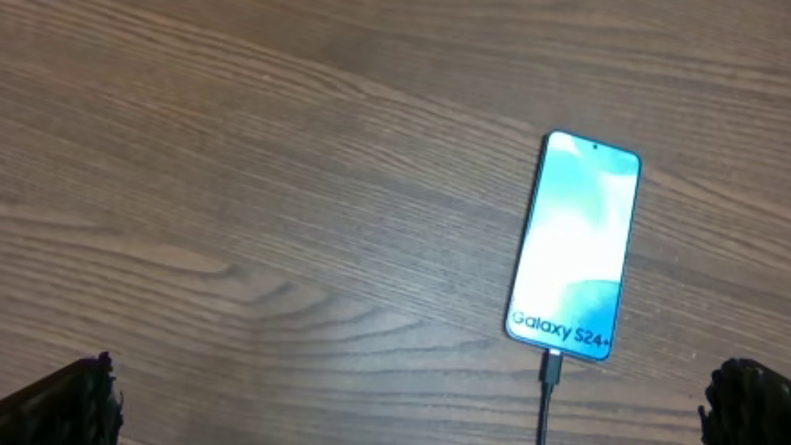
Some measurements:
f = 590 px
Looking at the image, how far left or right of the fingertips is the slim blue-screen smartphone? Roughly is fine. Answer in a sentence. It comes to 130 mm to the right.
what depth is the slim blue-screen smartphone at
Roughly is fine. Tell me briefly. Somewhere near 417 mm.
